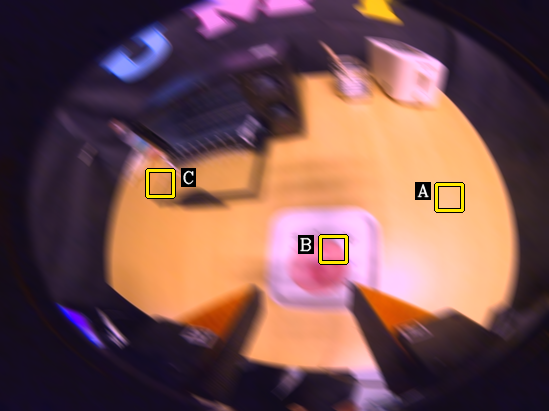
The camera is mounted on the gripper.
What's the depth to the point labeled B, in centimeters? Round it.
26 centimetres
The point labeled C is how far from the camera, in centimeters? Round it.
49 centimetres
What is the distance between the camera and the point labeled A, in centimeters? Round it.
21 centimetres
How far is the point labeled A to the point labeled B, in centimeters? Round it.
24 centimetres
